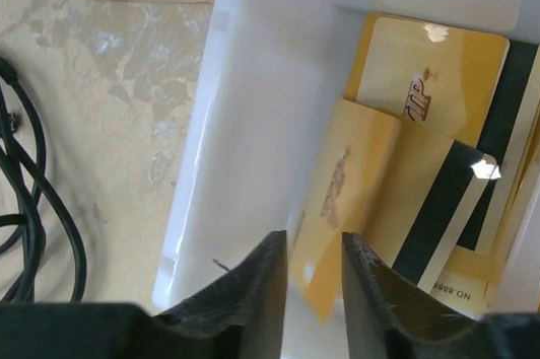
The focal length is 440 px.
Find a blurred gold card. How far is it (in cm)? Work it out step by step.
Position in the image: (342, 194)
Endpoints: (305, 297), (370, 109)
Apparent span = √((370 − 305)² + (297 − 109)²) = 199 px
True span ≈ 8.9 cm
Depth = focal length × true span ÷ apparent span = 440 × 8.9 ÷ 199 = 19.7 cm
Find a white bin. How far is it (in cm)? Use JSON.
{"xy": [215, 62], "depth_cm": 14.4}
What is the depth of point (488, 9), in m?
0.140
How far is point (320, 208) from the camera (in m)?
0.201
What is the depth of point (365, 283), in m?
0.090
